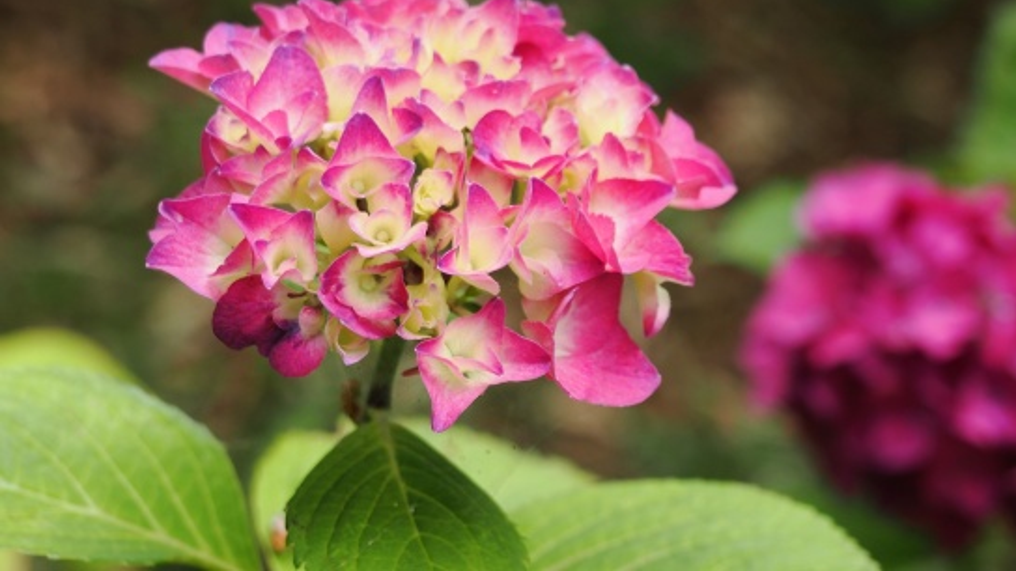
Give me the longest visible dimension of the pink-edged petal at pixel (598, 348). A rough figure will do. Answer in a sentence. The estimate for the length of the pink-edged petal at pixel (598, 348) is 0.03 meters.
